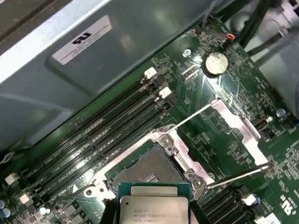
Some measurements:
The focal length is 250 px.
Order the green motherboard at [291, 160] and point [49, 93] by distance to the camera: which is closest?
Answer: I'd say point [49, 93].
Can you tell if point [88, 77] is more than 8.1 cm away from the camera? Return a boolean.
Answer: True
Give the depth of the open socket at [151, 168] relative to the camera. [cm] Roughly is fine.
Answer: Roughly 22 cm.
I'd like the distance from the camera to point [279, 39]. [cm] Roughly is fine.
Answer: Roughly 25 cm from the viewpoint.
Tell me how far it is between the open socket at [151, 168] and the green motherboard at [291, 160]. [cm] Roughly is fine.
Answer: 13 cm or so.
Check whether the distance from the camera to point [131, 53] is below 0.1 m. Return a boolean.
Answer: False
